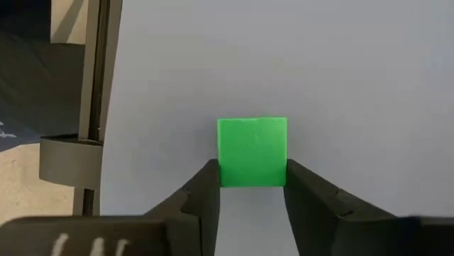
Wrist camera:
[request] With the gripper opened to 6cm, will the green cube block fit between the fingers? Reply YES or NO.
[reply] YES
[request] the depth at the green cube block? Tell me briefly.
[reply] Its depth is about 9.7cm.
